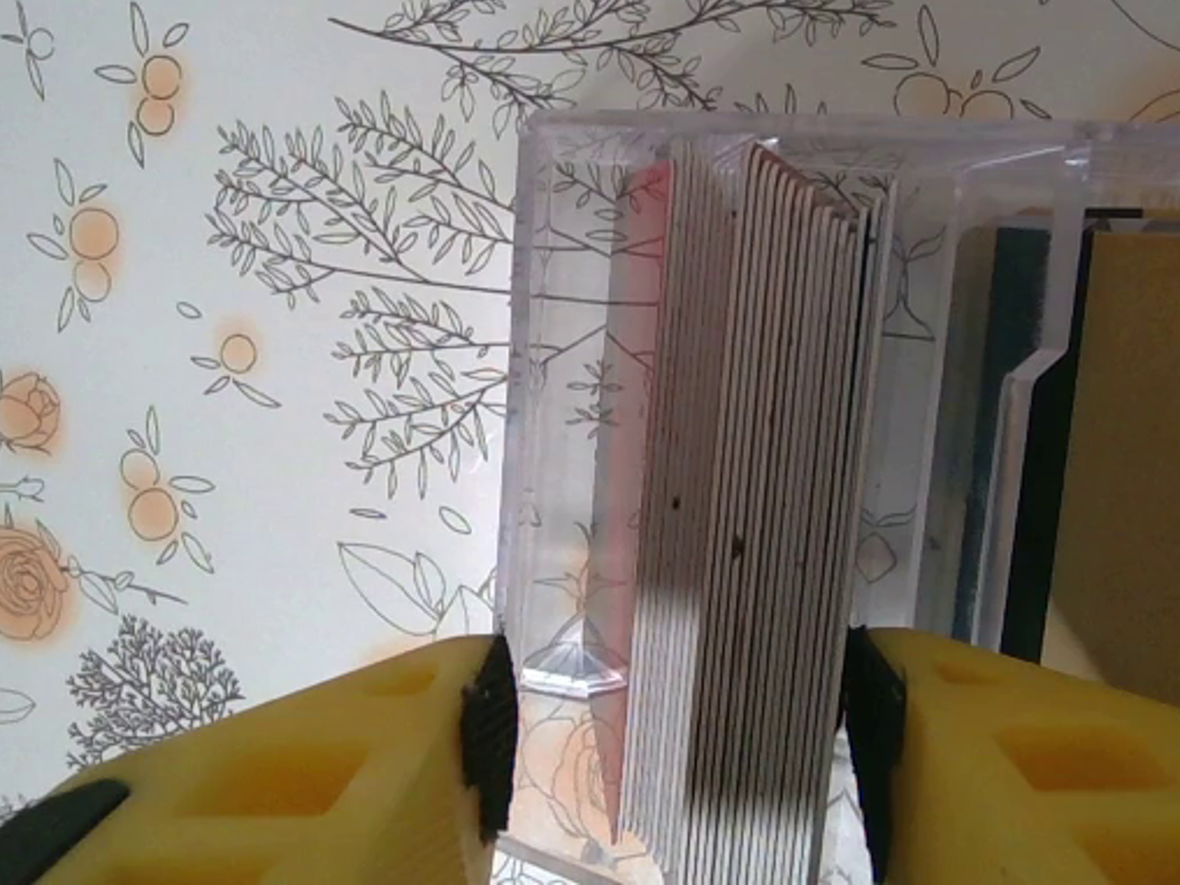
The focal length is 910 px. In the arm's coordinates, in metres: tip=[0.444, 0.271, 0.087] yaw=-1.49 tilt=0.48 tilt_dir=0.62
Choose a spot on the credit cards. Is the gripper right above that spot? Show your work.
Credit cards: pixel (746, 470)
Where the gripper would land: (687, 664)
Error right in the picture ≈ 0.007 m
Error up in the picture ≈ 0.021 m
Picture right, in the arm's axes = (cos(yaw), sin(yaw)) = (cos(-1.49), sin(-1.49)) = (0.081, -0.997)
Picture up, in the arm's axes = (-sin(yaw), cos(yaw)) = (0.997, 0.081)
Move = error right * picture right + error up * picture up = 0.007 * (0.081, -0.997) + 0.021 * (0.997, 0.081) = (0.022, -0.005) m
Target = tip + move = (0.444, 0.271) + (0.022, -0.005) = (0.466, 0.266) m
Distance to move = sqrt(0.022^2 + (-0.005)^2) = 0.023 m
Lined up (within 0.02 m)? 0.023 >= 0.02, so no
